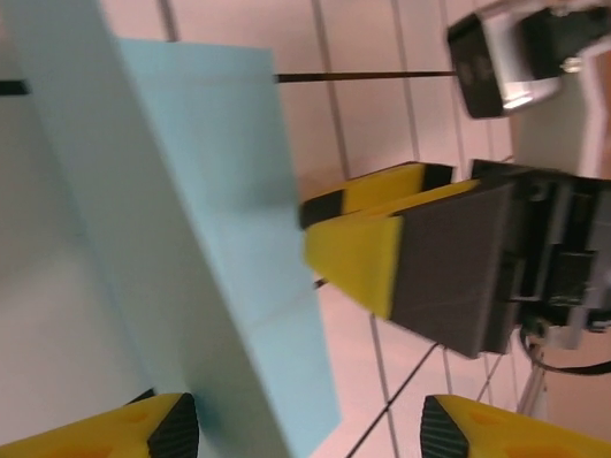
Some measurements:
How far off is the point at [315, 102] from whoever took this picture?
The point at [315, 102] sits about 0.233 metres away.
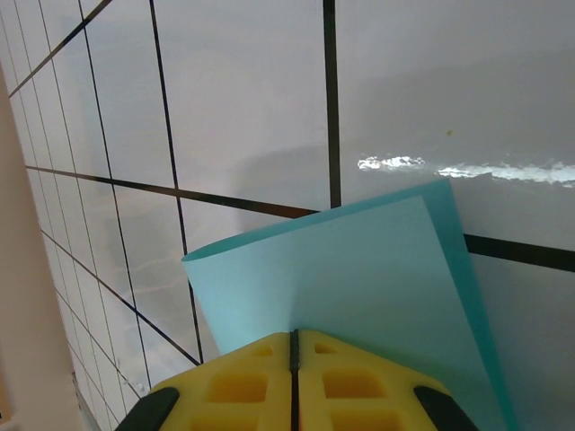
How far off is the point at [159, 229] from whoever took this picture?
The point at [159, 229] sits about 0.201 metres away.
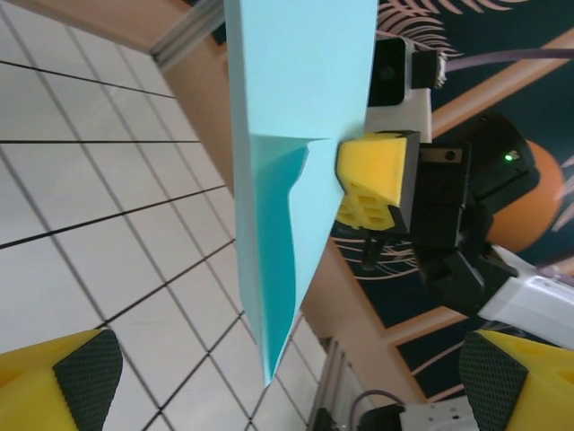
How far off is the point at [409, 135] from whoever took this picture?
The point at [409, 135] sits about 0.182 metres away.
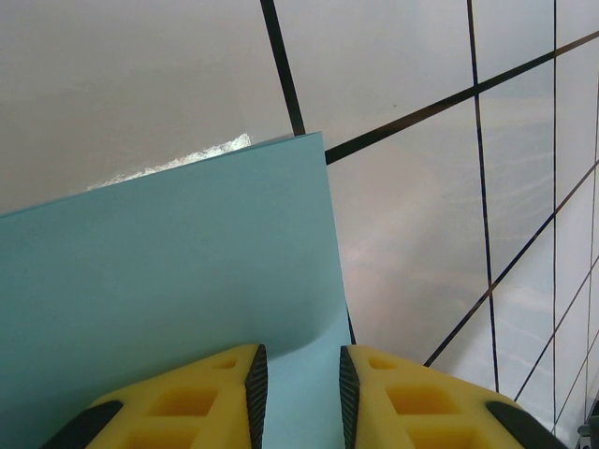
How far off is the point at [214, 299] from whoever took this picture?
The point at [214, 299] sits about 0.086 metres away.
